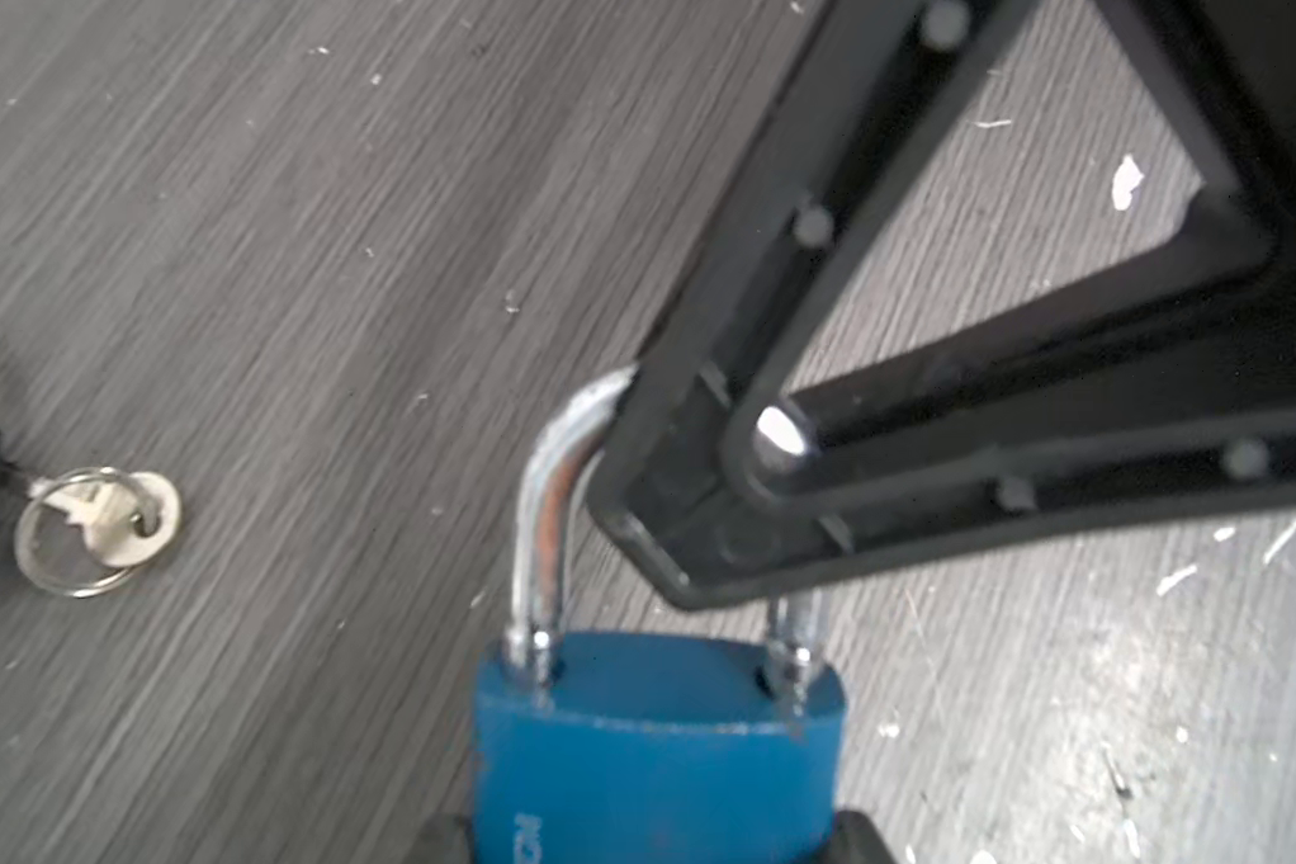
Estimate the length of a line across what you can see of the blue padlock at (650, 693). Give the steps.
Physical span ≈ 3.8 cm
Edges: (479, 673), (843, 716)
Apparent span = √((843 − 479)² + (716 − 673)²) = 367 px
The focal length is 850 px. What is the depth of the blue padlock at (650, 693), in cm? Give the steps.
Depth = focal length × physical span / apparent span = 850 × 3.8 / 367 = 8.8 cm
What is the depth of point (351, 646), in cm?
15.2
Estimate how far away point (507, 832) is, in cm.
8.8
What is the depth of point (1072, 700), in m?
0.153
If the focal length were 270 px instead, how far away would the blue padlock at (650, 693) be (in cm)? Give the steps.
Depth = focal length × physical span / apparent span = 270 × 3.8 / 367 = 2.8 cm
